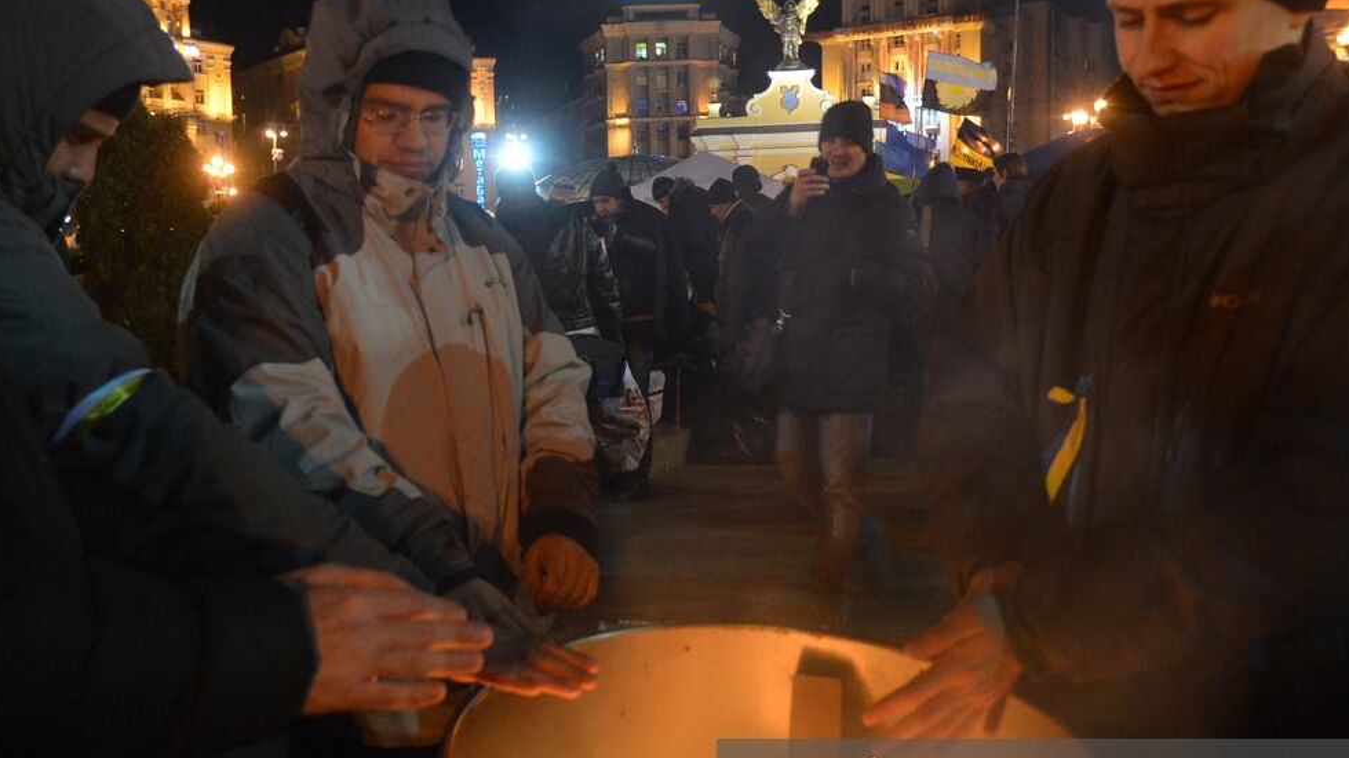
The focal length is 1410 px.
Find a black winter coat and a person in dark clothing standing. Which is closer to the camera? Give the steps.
Black winter coat: pixel (1235, 414), depth ~ 145.1 cm
Person in dark clothing standing: pixel (841, 328), depth ~ 462.2 cm
Depths: 145.1 < 462.2
Answer: black winter coat
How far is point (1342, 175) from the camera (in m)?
1.444
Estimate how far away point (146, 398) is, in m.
1.456
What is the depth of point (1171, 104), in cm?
158.8
